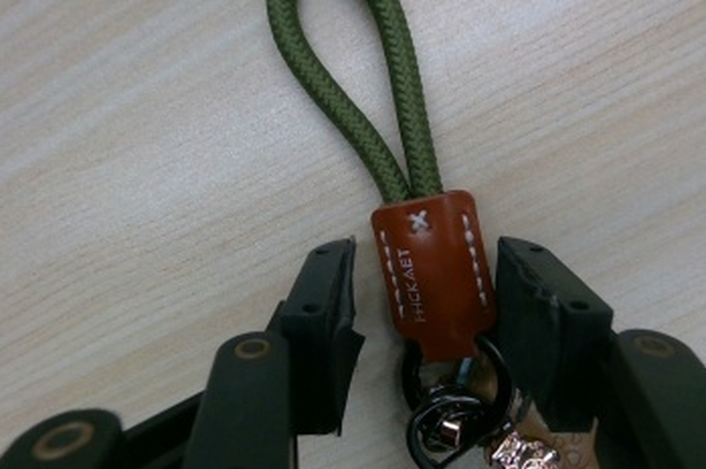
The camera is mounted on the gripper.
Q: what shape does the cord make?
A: It makes a long, narrow loop that runs out of the top of the frame.
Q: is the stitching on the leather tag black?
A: No, the stitching on the tag is white.
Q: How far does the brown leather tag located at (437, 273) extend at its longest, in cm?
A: About 3.5 centimeters
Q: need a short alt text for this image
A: A robot gripper's two dark jaws on either side of a keychain with a green cord and a brown tag, on a pale wood-grain surface.
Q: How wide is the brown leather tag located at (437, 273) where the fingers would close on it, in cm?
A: About 2.4 centimeters
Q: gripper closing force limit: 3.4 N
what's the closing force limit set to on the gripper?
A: The gripper's closing force limit is 3.4 N.
